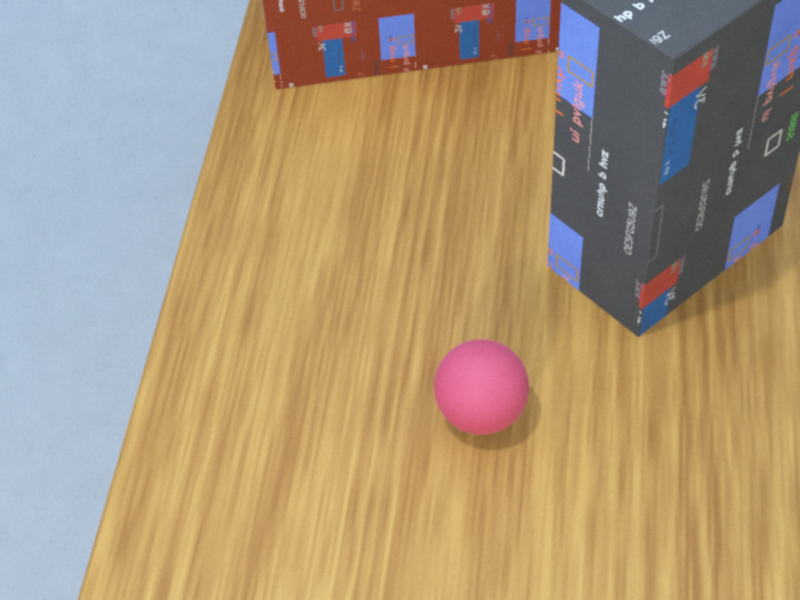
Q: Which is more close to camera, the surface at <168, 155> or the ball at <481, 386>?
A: The ball at <481, 386>.
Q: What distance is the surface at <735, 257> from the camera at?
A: 69.3 cm.
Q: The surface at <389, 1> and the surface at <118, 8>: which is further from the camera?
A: The surface at <118, 8>.
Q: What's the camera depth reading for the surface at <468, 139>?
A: 75.5 cm.
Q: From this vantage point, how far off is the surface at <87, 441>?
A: 146.2 cm.
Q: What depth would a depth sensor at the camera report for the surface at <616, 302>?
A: 66.9 cm.
